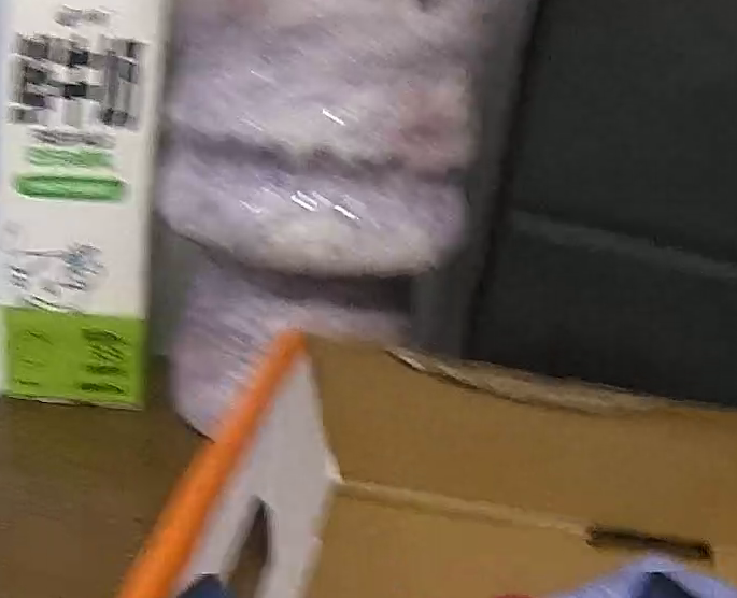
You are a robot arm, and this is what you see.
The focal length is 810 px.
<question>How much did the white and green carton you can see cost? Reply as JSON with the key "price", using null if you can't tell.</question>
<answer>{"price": null}</answer>
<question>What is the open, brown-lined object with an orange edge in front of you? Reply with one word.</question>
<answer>Box</answer>
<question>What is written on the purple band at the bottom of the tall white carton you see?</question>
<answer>The band at the bottom of the carton is green, not purple, and its writing is too blurry to read.</answer>
<question>The spot near 326,122 from the spot at 18,507, distance in millimeters?</question>
<answer>192</answer>
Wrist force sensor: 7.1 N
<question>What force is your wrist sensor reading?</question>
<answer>My wrist force sensor reads 7.1 N.</answer>
